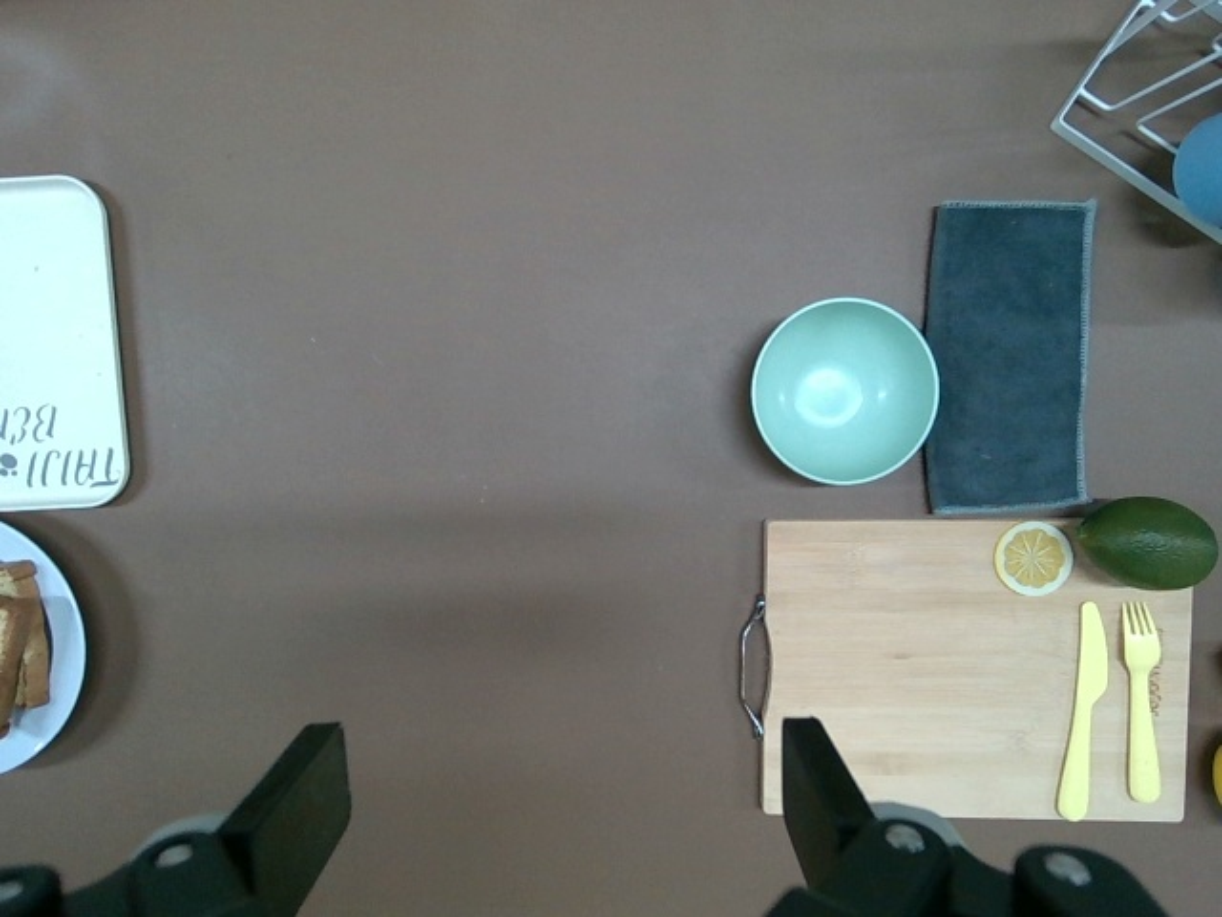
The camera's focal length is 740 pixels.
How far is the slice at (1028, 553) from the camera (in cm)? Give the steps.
Actual span ≈ 6.1 cm
Edges: (1006, 531), (1061, 586)
Span in the image = √((1061 − 1006)² + (586 − 531)²) = 78 px
Distance = focal length × actual span / span in the image = 740 × 6.1 / 78 = 57.9 cm
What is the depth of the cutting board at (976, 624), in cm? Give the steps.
Actual span ≈ 23.5 cm
Edges: (973, 815), (979, 519)
Span in the image = √((979 − 973)² + (815 − 519)²) = 296 px
Distance = focal length × actual span / span in the image = 740 × 23.5 / 296 = 58.8 cm
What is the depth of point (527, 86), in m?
0.574
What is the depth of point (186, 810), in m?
0.614
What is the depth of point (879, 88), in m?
0.565
